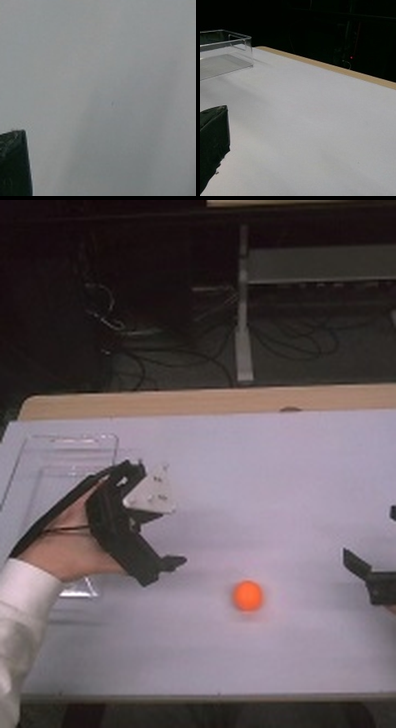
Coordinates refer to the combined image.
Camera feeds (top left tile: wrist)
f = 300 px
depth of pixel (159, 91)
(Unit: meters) Roughly 0.255 m.
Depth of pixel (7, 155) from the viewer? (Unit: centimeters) Roughly 7.7 cm.
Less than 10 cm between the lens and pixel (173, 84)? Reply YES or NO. NO.
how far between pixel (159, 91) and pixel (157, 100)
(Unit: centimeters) Roughly 0.8 cm.
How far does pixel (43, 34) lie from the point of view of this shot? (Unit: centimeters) Roughly 33.8 cm.
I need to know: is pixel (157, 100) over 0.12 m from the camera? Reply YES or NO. YES.
